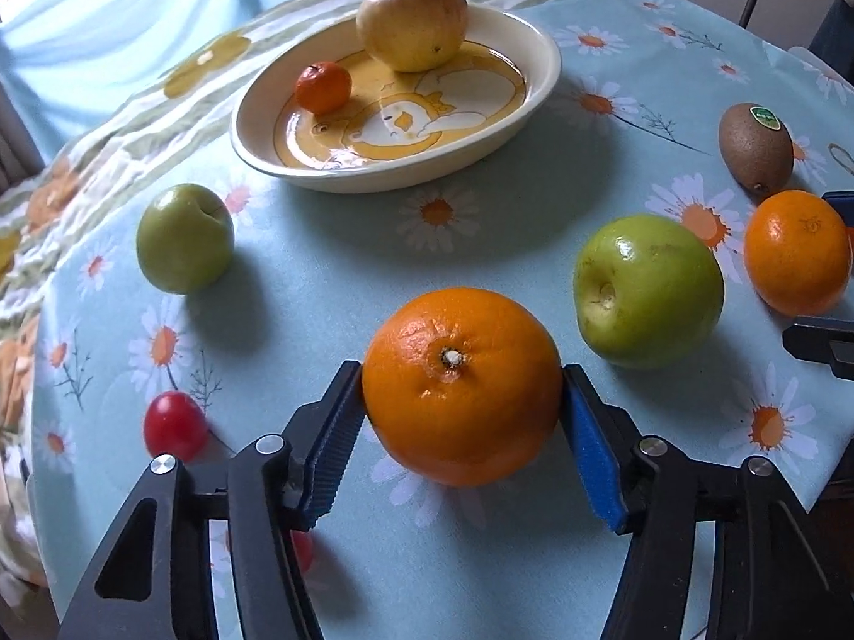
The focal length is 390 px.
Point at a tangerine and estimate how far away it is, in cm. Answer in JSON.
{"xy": [460, 376], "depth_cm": 9.2}
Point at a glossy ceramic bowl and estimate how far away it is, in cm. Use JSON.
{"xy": [530, 49], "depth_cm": 21.4}
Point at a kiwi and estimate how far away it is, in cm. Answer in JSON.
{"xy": [754, 140], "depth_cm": 15.5}
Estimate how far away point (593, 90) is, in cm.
22.7
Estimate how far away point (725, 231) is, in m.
0.163
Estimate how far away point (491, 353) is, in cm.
9.6
